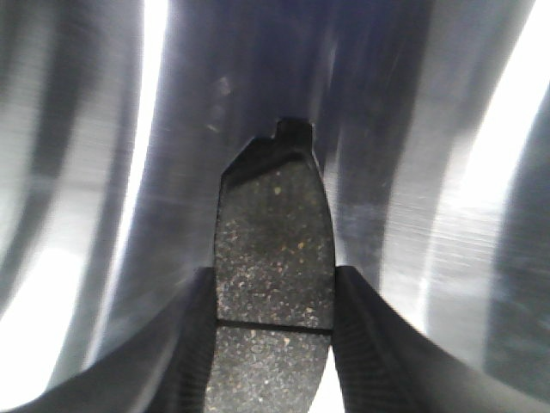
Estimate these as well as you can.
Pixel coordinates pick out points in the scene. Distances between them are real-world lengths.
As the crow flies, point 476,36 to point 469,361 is 122 millimetres.
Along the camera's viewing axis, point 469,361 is 168 millimetres out.
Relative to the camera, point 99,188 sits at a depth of 157 millimetres.
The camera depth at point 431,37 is 146 millimetres.
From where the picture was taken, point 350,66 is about 149 millimetres away.
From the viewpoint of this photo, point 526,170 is 155 millimetres away.
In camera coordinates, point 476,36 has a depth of 146 millimetres.
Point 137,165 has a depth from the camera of 155 millimetres.
